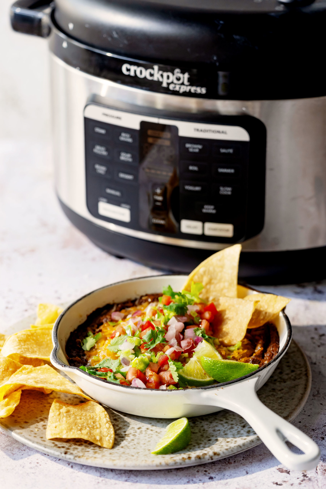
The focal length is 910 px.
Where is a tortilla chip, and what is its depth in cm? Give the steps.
Location: (80, 423)
Edges: (49, 416), (114, 430)
Span in the image = √((114 − 49)² + (430 − 416)²) = 66 px
True span ≈ 5.5 cm
Depth = focal length × true span / span in the image = 910 × 5.5 / 66 = 75.8 cm
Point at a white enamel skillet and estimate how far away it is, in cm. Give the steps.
Location: (191, 396)
Edges: (58, 318), (318, 449)
Span in the image = √((318 − 58)² + (449 − 318)²) = 291 px
True span ≈ 24.2 cm
Depth = focal length × true span / span in the image = 910 × 24.2 / 291 = 75.7 cm
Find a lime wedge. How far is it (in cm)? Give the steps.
Location: (226, 368)
Edges: (189, 362), (256, 369)
Span in the image = √((256 − 189)² + (369 − 362)²) = 67 px
True span ≈ 5.6 cm
Depth = focal length × true span / span in the image = 910 × 5.6 / 67 = 76.1 cm
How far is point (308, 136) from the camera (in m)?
0.93
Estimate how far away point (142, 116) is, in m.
0.95
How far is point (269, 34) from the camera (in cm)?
87.0
